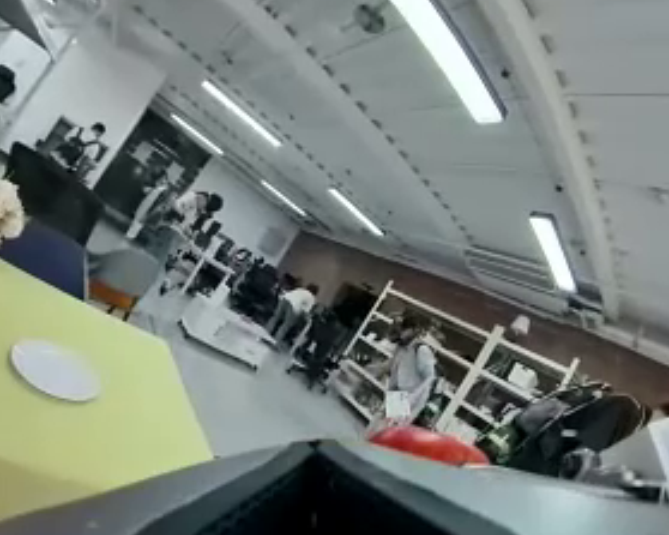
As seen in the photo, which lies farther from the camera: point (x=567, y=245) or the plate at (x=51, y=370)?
point (x=567, y=245)
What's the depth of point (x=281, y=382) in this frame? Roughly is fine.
approx. 4.2 metres
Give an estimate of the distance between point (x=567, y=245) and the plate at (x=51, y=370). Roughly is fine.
approx. 4.1 metres
